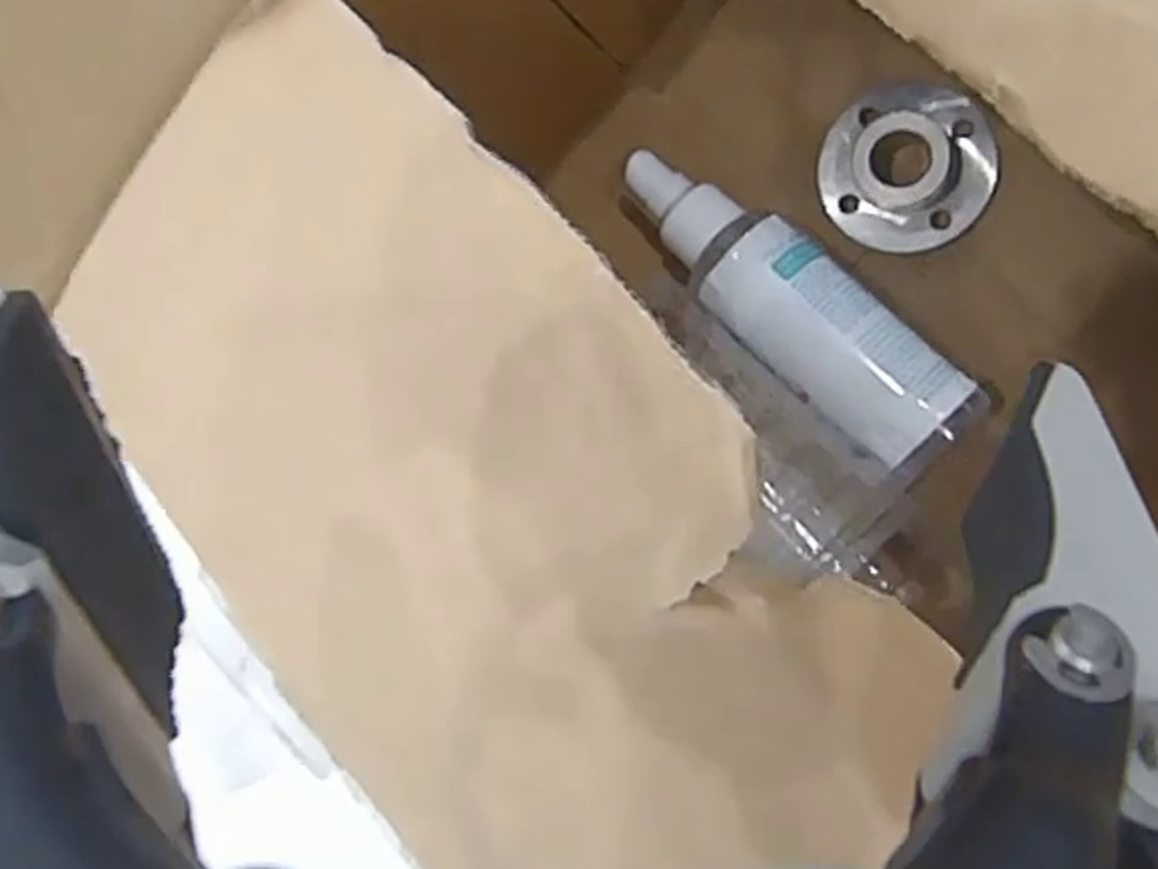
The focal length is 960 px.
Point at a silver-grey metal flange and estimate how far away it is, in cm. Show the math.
Location: (903, 164)
Endpoints: (816, 158), (999, 181)
Apparent span = √((999 - 816)² + (181 - 158)²) = 184 px
True span ≈ 5.8 cm
Depth = focal length × true span / apparent span = 960 × 5.8 / 184 = 30.3 cm
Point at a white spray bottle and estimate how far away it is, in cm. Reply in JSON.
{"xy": [787, 290], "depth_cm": 29.9}
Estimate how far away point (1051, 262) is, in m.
0.298
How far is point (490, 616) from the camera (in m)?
0.192
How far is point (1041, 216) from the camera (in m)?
0.300
